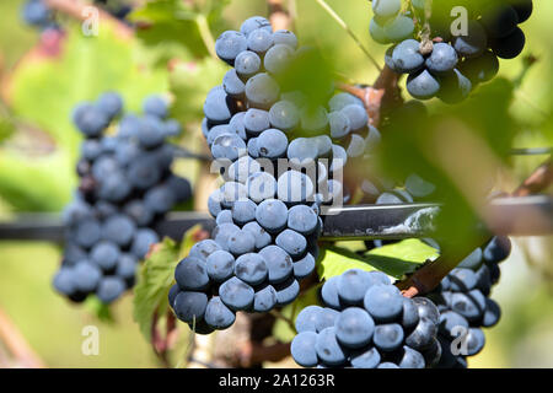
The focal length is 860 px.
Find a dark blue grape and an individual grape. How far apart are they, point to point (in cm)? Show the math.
Dark blue grape: at (305, 349), depth ≈ 34.6 cm
Individual grape: at (354, 328), depth ≈ 33.2 cm
Offset across the image ≈ 2.1 cm
Depth offset = 34.6 - 33.2 = 1.4 cm
Total distance = sqrt(offset across the image^2 + depth offset^2) = sqrt(2.1^2 + 1.4^2) = 2.5 cm
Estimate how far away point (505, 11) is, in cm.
32.9
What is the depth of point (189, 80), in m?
0.53
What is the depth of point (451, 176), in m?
0.27
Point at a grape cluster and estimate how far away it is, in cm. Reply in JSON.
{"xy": [261, 190], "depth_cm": 35.7}
